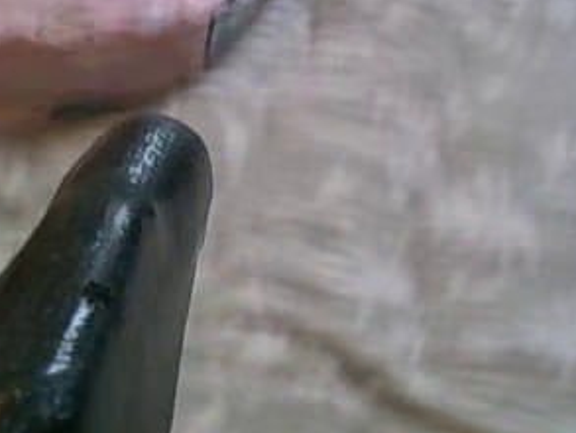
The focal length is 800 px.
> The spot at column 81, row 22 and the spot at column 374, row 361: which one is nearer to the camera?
The spot at column 374, row 361.
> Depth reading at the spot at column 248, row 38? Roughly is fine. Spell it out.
Seventy-three centimetres.
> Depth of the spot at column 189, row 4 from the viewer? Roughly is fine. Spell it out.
Sixty-eight centimetres.
